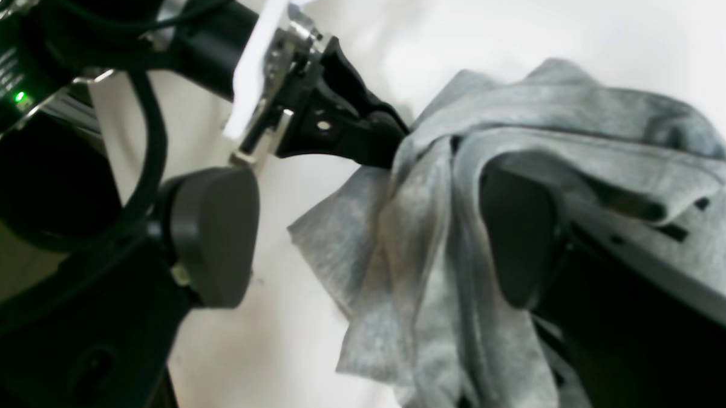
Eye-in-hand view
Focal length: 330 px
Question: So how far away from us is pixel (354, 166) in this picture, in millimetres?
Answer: 242 mm

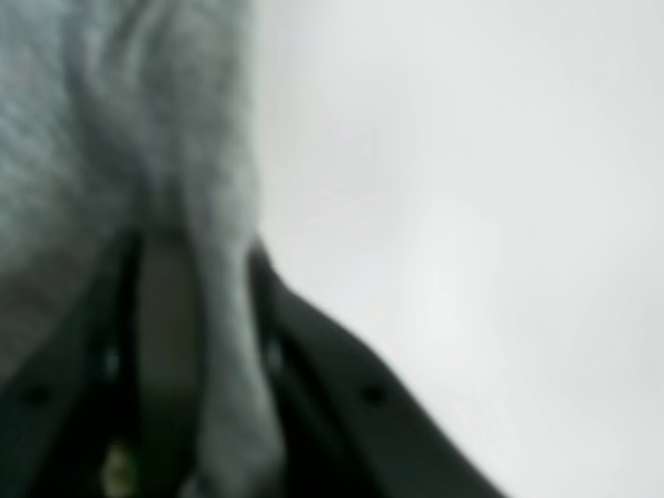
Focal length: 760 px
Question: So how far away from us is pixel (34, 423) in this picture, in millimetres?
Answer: 75 mm

